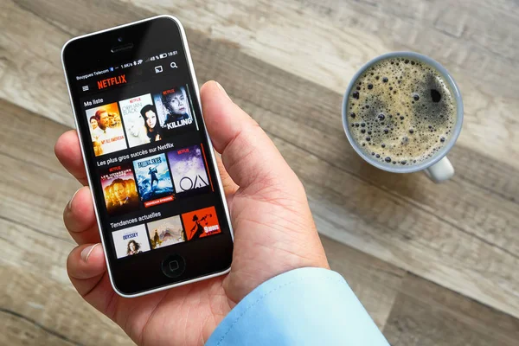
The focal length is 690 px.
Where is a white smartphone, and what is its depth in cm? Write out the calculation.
Pixel: (147, 156)
Edge pixels: (118, 26), (176, 285)
Size in the image = sqrt((176 - 118)**2 + (285 - 26)**2) = 265 px
Real size ~ 13.5 cm
Depth = focal length * real size / size in the image = 690 * 13.5 / 265 = 35.2 cm
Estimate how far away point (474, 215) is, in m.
0.41
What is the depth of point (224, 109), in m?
0.34
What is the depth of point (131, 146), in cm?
35.1
